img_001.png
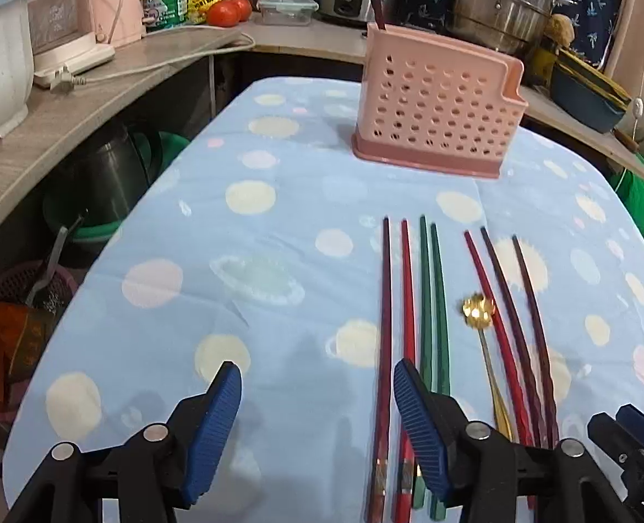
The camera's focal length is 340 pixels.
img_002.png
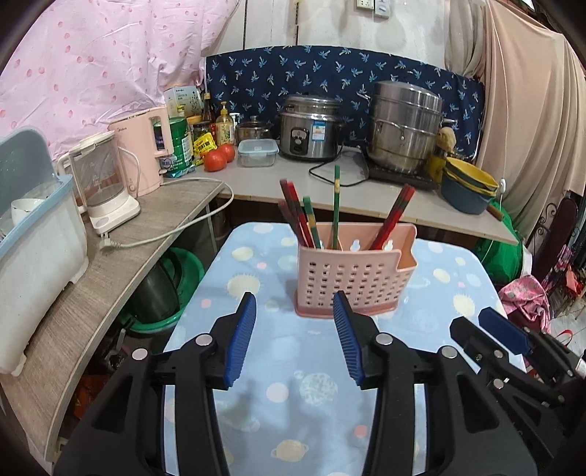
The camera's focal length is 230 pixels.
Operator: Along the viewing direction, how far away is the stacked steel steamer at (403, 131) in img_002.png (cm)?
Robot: ~61.5 centimetres.
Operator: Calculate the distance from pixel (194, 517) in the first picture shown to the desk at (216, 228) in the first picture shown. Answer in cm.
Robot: ~21.3 centimetres.
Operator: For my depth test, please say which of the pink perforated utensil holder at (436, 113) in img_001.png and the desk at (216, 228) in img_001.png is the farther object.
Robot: The pink perforated utensil holder.
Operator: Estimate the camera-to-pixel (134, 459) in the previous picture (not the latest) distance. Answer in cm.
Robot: ~6.0 centimetres.
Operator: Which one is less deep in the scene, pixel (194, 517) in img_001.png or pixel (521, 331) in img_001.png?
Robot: Pixel (194, 517) in img_001.png.
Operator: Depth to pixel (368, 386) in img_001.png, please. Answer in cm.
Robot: ~19.5 centimetres.
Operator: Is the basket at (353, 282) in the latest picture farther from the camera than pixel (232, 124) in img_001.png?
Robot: No.
